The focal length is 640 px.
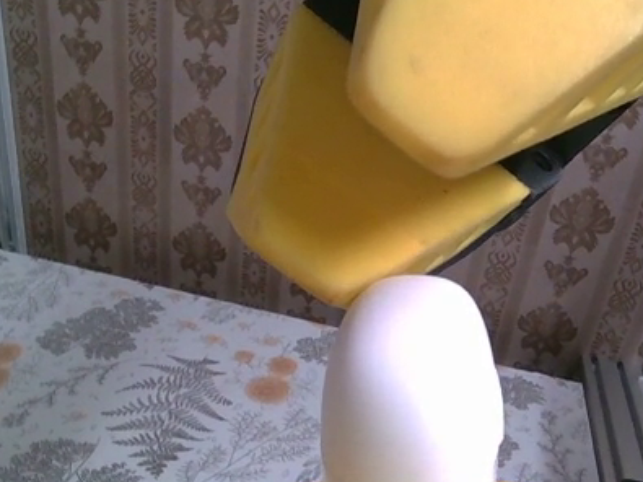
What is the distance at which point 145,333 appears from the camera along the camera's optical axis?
0.652 metres

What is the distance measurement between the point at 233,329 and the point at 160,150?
0.753ft

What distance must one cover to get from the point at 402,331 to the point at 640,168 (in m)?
0.632

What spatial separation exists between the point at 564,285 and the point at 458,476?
0.665 m

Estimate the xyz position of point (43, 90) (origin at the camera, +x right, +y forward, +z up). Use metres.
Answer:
(-0.312, 0.770, 0.168)

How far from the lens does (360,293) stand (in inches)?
3.13

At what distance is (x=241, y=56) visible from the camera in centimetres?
69.0

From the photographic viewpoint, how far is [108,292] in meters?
0.719

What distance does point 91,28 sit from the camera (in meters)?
0.725

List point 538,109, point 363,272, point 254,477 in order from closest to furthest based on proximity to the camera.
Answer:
point 538,109, point 363,272, point 254,477

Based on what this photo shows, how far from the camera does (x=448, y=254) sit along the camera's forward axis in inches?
4.21

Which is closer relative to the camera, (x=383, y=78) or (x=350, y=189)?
(x=383, y=78)

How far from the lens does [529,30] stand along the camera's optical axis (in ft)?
0.203

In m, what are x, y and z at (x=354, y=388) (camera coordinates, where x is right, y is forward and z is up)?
(0.004, 0.067, -0.016)

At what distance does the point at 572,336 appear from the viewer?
2.283 ft

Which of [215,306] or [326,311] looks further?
[326,311]

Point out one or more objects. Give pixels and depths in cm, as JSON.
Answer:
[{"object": "case", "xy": [412, 422], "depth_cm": 6.3}]

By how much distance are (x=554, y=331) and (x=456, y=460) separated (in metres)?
0.690
